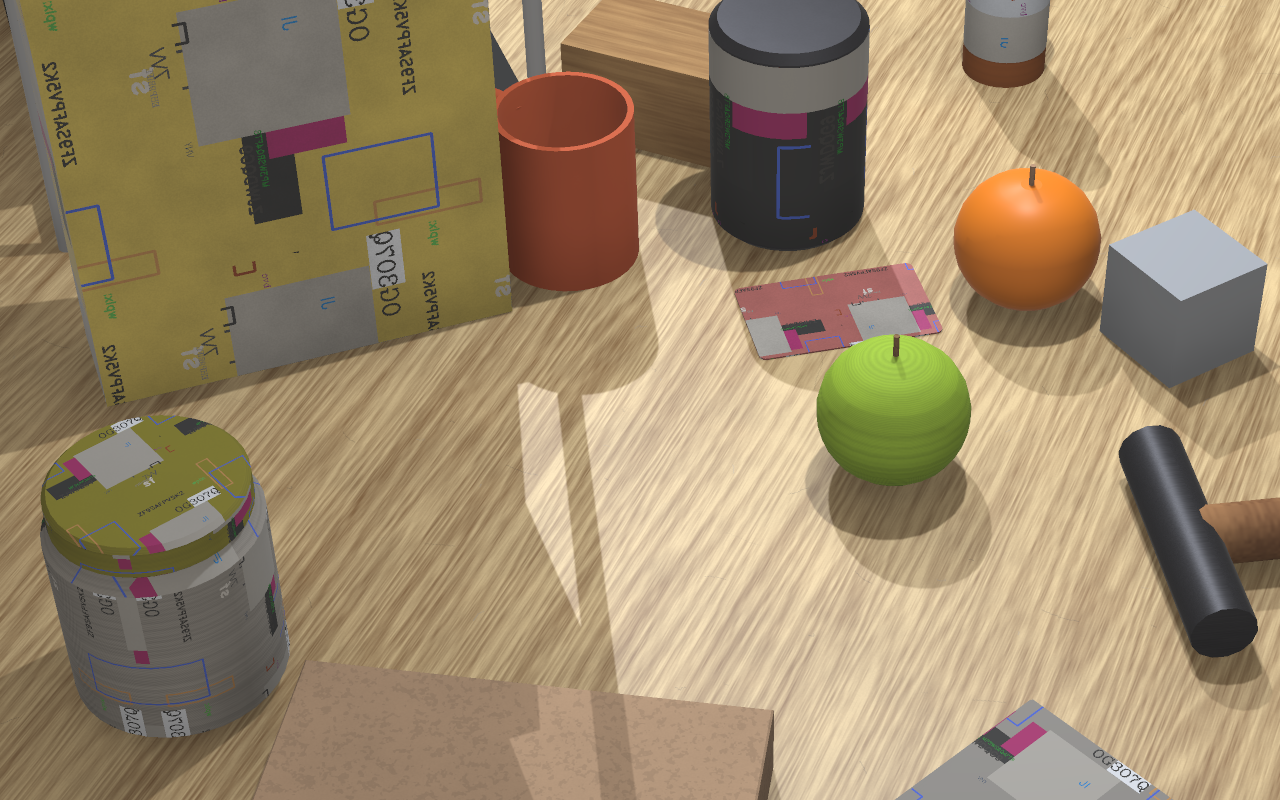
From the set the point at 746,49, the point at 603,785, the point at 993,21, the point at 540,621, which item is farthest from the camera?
the point at 993,21

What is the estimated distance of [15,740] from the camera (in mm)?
983

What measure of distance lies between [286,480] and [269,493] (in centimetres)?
1.0

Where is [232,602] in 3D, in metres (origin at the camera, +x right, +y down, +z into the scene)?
(-0.152, 0.075, 0.946)

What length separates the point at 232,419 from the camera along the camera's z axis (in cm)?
112.7

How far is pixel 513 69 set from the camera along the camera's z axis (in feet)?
4.397

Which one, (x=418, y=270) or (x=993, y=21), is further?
(x=993, y=21)

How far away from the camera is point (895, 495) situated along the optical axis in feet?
3.528

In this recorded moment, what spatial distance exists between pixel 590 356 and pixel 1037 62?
31.6cm

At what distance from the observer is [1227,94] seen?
1302 mm

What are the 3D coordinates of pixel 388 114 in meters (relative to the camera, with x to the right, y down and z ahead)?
(-0.108, -0.122, 1.091)

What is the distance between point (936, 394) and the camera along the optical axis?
3.427 ft

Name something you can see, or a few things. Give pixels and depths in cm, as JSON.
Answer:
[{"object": "mug", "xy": [568, 188], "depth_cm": 115.4}, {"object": "can", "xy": [788, 119], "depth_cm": 115.7}]

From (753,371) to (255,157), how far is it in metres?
0.240

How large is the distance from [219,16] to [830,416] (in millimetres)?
299

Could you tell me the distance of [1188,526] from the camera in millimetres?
1017

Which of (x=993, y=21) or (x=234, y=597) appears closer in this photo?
(x=234, y=597)

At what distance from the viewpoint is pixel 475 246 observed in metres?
1.150
